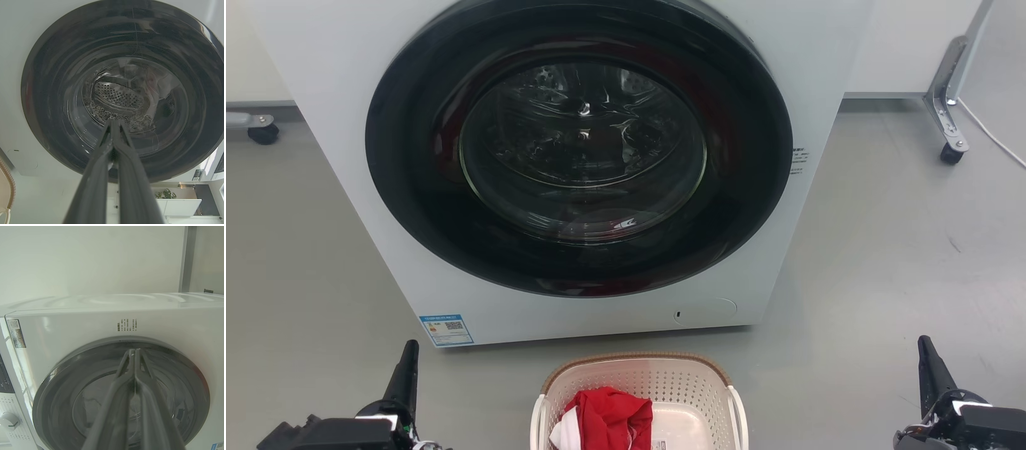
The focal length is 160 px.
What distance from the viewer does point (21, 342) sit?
40.7cm

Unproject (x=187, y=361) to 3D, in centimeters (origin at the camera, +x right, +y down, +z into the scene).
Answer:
(19.3, 5.9, 37.0)

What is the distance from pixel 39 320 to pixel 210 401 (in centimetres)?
53.2

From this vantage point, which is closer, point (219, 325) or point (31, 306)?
point (219, 325)

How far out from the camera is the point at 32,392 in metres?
0.452

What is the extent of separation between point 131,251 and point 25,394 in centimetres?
80.8

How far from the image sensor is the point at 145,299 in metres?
0.520

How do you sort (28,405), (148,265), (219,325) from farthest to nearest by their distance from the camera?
(148,265) → (28,405) → (219,325)

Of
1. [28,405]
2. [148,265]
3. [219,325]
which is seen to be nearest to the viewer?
[219,325]

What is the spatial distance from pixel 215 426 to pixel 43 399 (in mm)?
556

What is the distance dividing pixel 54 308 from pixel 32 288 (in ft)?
1.966

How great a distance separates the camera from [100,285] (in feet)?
2.986

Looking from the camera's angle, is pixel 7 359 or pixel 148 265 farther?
pixel 148 265

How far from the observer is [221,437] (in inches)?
18.83

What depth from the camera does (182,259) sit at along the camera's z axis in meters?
0.843

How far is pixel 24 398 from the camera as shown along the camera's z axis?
0.477 meters

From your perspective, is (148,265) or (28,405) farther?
(148,265)

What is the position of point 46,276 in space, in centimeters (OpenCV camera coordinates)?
(-33.9, -32.3, 91.0)

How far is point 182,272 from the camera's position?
861 millimetres

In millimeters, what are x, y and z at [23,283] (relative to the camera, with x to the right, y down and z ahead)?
(-461, -287, 926)

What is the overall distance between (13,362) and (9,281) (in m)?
0.675

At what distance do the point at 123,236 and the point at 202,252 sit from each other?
1.443ft

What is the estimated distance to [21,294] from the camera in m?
0.944
